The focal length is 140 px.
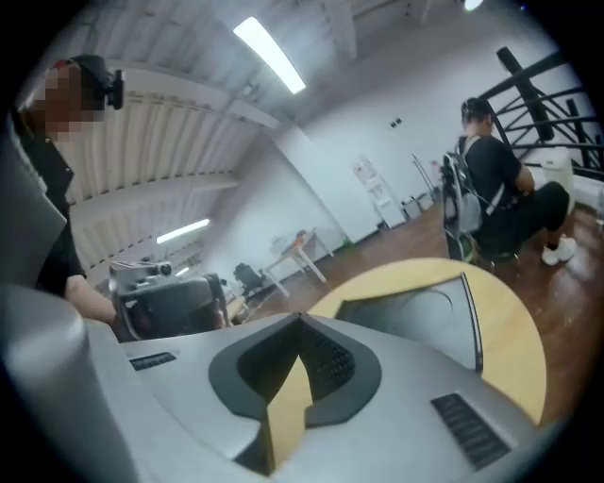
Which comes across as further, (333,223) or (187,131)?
(333,223)

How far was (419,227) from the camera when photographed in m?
2.57

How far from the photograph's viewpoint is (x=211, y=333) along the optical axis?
6.1cm

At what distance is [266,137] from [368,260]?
4576mm

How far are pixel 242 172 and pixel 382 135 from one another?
14.443 feet

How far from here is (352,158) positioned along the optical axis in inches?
128.39

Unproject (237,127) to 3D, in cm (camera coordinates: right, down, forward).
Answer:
(-170.0, -314.0, 306.7)

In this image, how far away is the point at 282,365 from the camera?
0.08 meters

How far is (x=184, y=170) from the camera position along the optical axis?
2977 mm

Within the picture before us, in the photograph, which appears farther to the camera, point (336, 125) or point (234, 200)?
point (234, 200)

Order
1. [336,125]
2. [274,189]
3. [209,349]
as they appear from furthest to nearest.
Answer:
[274,189] > [336,125] > [209,349]

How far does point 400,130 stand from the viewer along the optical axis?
261.8 cm

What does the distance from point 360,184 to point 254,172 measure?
330.0 cm

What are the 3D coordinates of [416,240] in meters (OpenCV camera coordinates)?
(2.294, -0.061, 2.347)

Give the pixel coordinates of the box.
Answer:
(425, 317)

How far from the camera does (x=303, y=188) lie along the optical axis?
408.7 cm

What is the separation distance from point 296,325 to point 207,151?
463.5 cm

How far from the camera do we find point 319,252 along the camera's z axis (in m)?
4.64
